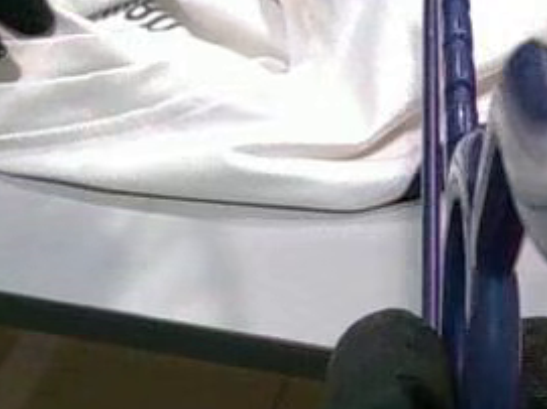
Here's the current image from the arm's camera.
| estimated 3D distance, the surface at (21, 61) to the surface at (146, 268) | 100 mm |
| the surface at (146, 268)-to-surface at (152, 53) depth gap | 47 mm |
| Distance (the surface at (481, 387), the surface at (392, 75)) | 249 mm |
| the surface at (390, 15) → the surface at (152, 53) length | 91 mm |
| the surface at (481, 387) range from camera | 66 mm |
